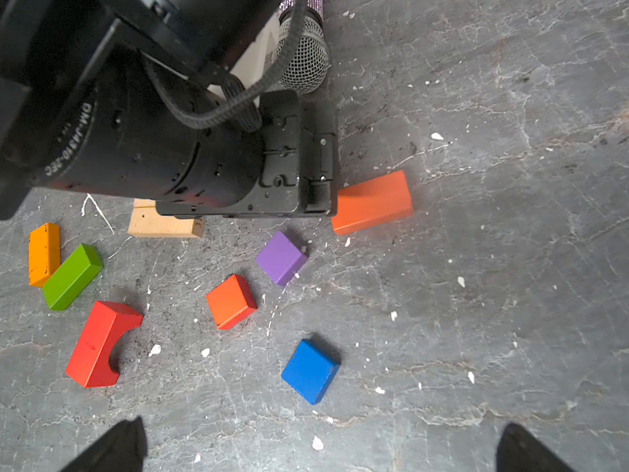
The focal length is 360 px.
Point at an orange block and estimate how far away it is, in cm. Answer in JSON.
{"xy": [375, 201], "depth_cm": 26.5}
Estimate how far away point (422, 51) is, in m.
0.301
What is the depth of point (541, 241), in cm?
23.5
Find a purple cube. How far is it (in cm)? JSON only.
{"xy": [278, 259], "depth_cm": 28.0}
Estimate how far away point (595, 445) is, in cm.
19.9
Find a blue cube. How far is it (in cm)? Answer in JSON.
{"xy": [311, 369], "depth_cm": 24.9}
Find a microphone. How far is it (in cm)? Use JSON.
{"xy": [307, 68], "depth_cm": 29.4}
